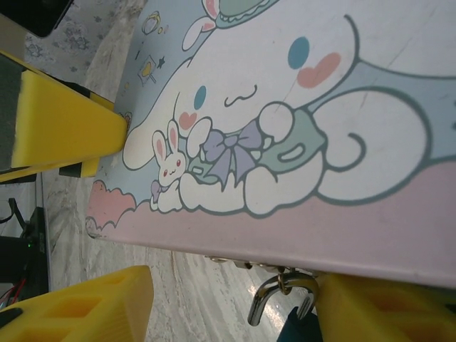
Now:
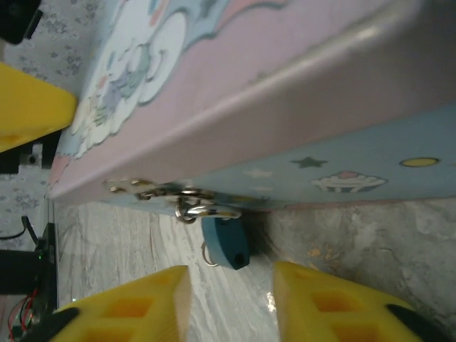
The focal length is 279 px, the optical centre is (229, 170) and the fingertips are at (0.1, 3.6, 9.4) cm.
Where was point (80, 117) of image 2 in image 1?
[143, 151]
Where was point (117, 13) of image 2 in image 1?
[198, 38]
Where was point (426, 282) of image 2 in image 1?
out of view
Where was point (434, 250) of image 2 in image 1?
out of view
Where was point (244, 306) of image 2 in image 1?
out of view
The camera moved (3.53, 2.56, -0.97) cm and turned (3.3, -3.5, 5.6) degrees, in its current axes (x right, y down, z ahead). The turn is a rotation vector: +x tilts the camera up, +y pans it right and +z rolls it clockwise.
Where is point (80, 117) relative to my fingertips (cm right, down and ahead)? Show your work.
Match in image 1: (143, 151)
Lens distortion: small
Corrected for the turn = (143, 151) rotated by (-3.3, 3.5, -5.6) degrees = (161, 175)
Shift in x = 161 - 80 = 81 px
Pixels from centre = 161 - 229 = -68 px
Depth = (focal length * move right - pixels from centre * move ahead) / shift = (279 * 3.53 - (-68) * (-0.97)) / 81 = (984.87 - 65.96) / 81 = 918.91 / 81 = 11.3 cm
Right of the camera = (x - centre x) * depth / focal length = (80 - 229) * 11.3 / 279 = -6.0 cm
Down from the camera = (y - centre y) * depth / focal length = (117 - 170) * 11.3 / 279 = -2.1 cm
From the fingertips = (right, down, depth) - fingertips = (-6.0, -2.1, 11.3) - (0.1, 3.6, 9.4) = (-6.1, -5.7, 1.9) cm
If I closed now, would that point be between the fingertips? no
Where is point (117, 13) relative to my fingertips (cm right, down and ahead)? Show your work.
Match in image 1: (198, 38)
Lens distortion: small
Corrected for the turn = (198, 38) rotated by (-3.3, 3.5, -5.6) degrees = (204, 61)
Shift in x = 204 - 117 = 87 px
Pixels from centre = 204 - 229 = -25 px
Depth = (focal length * move right - pixels from centre * move ahead) / shift = (279 * 3.53 - (-25) * (-0.97)) / 87 = (984.87 - 24.25) / 87 = 960.62 / 87 = 11.0 cm
Right of the camera = (x - centre x) * depth / focal length = (117 - 229) * 11.0 / 279 = -4.4 cm
Down from the camera = (y - centre y) * depth / focal length = (13 - 170) * 11.0 / 279 = -6.2 cm
From the fingertips = (right, down, depth) - fingertips = (-4.4, -6.2, 11.0) - (0.1, 3.6, 9.4) = (-4.5, -9.8, 1.6) cm
If I closed now, would that point be between the fingertips? no
